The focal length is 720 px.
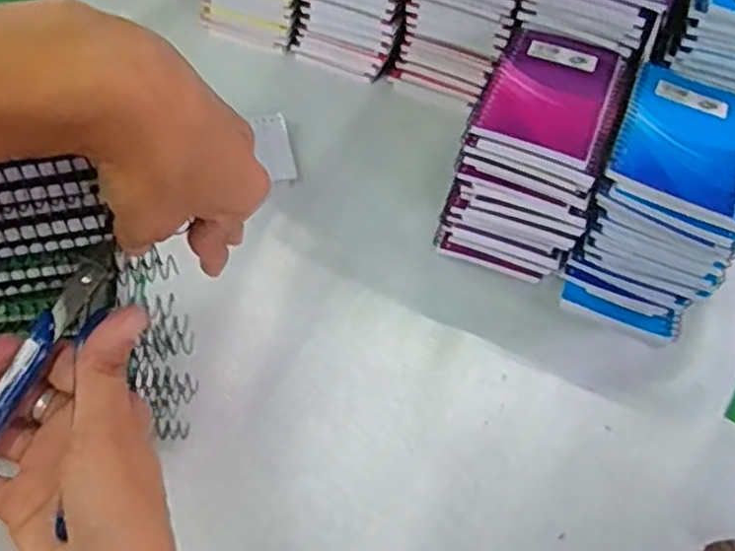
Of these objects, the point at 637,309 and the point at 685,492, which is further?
the point at 637,309

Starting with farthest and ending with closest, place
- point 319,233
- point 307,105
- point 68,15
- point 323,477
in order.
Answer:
point 307,105, point 319,233, point 323,477, point 68,15

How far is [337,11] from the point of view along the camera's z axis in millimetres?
649

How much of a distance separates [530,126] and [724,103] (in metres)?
0.147

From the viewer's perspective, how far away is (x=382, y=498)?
44.8cm

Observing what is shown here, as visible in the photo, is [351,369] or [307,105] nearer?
[351,369]

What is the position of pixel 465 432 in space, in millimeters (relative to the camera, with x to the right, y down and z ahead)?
(63, 101, 478)

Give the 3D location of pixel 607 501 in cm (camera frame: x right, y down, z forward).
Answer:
(14.7, 13.8, 46.0)

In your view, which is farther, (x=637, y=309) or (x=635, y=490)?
(x=637, y=309)

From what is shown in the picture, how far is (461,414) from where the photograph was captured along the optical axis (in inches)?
19.12

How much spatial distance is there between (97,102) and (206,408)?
0.295 m

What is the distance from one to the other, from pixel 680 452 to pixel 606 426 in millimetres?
48

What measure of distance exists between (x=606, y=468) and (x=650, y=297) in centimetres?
13.8

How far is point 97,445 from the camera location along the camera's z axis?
27.7 centimetres

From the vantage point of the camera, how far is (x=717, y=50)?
52.4 centimetres

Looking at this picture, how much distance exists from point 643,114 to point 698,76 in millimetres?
79

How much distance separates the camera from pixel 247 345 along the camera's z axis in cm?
49.9

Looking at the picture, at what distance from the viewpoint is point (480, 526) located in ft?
1.460

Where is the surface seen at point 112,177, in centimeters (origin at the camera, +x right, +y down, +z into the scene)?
(-8.5, -3.3, 23.8)

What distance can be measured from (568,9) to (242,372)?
0.356m

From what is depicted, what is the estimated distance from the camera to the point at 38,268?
320 mm

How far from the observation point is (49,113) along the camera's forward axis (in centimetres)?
20.4

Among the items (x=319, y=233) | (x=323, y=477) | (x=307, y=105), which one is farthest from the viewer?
(x=307, y=105)
